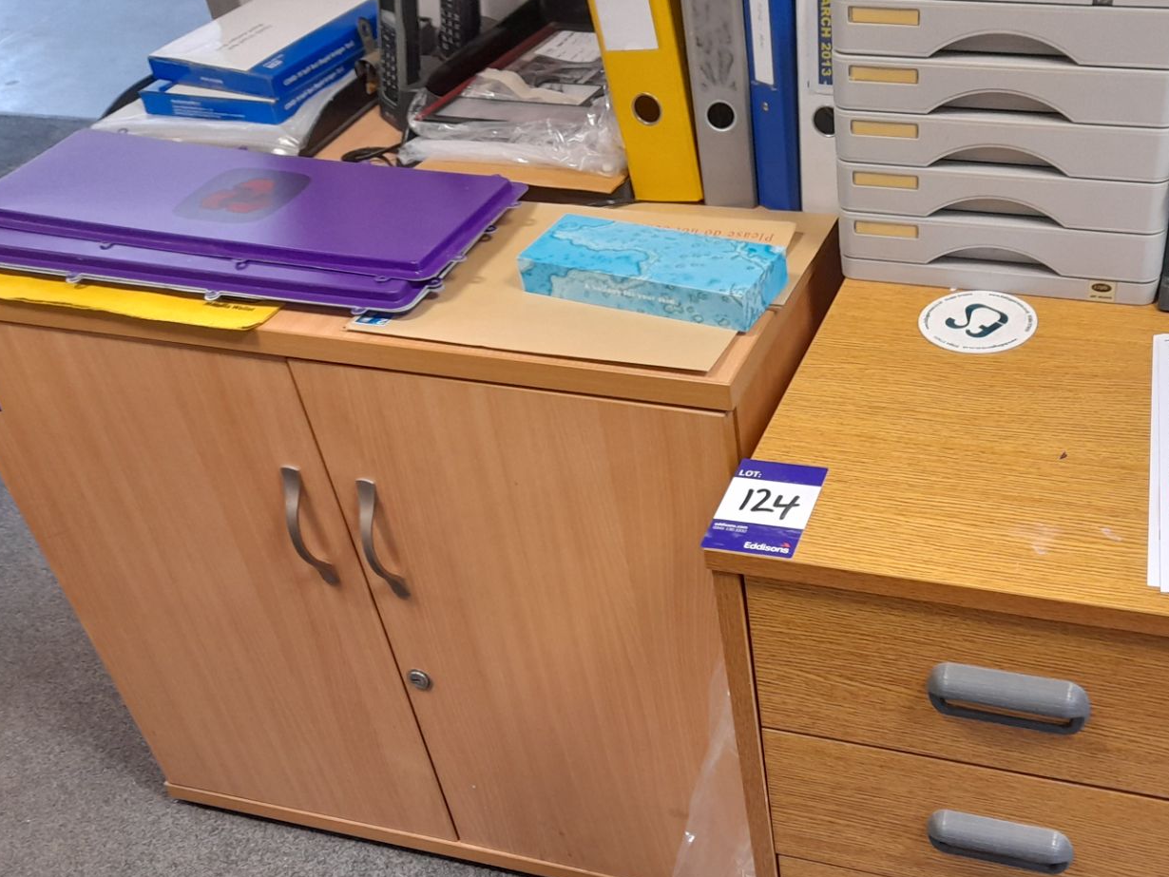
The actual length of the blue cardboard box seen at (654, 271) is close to 0.2 metres.
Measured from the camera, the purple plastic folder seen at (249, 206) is 1.3 metres away.
